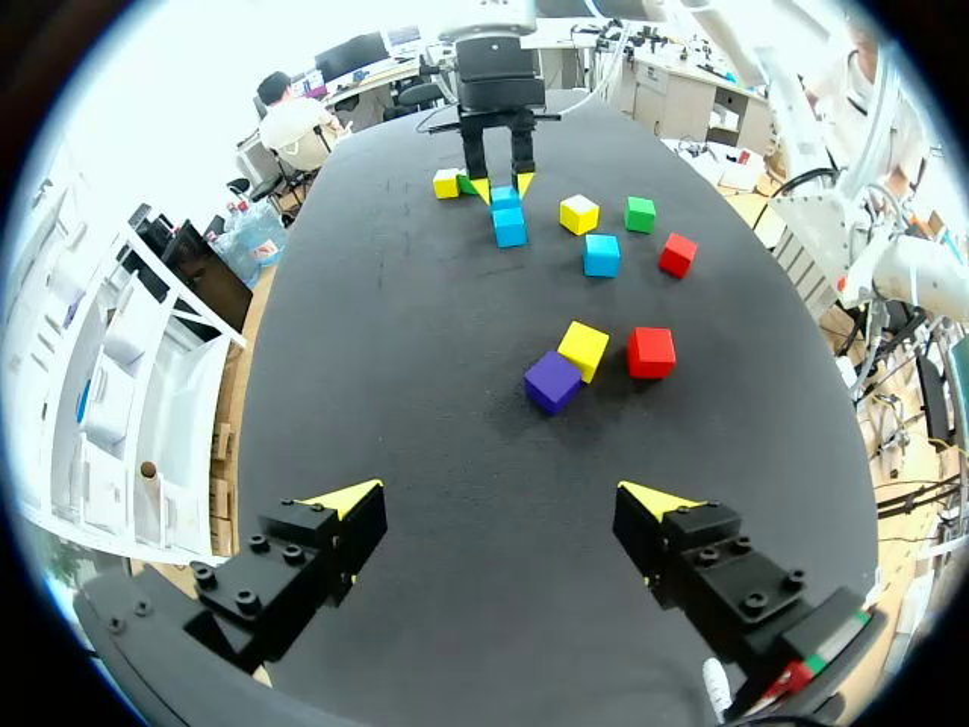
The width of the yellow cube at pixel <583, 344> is 3.2 cm.
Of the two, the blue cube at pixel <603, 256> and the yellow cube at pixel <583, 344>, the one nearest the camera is the yellow cube.
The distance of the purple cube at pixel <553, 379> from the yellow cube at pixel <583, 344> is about 3.6 cm.
